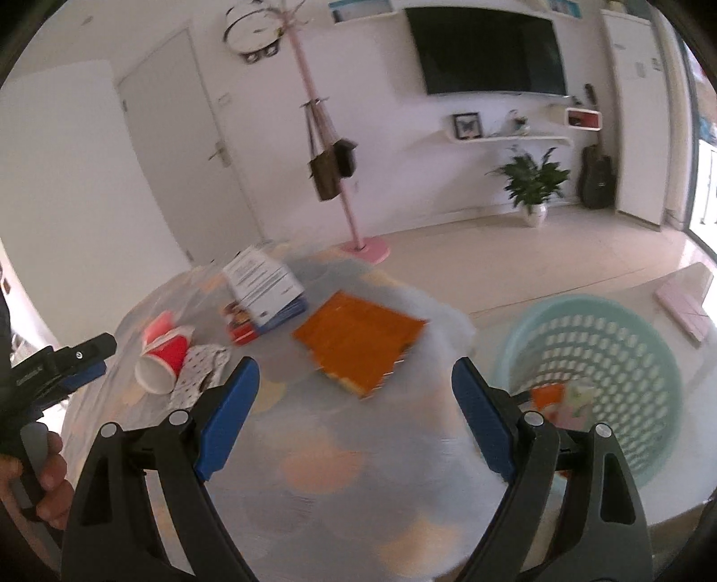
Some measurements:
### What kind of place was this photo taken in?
It looks like a home living area with white walls and a pale, shiny floor.

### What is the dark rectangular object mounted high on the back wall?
A flat-screen TV

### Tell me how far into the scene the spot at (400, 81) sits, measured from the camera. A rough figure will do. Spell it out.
one hundred twenty-eight centimetres

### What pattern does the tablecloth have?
It has rounded, overlapping shapes in grey-blue and pale orange.

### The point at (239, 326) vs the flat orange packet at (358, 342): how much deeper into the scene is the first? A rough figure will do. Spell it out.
four centimetres

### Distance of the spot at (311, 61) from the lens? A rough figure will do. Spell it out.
one hundred nineteen centimetres

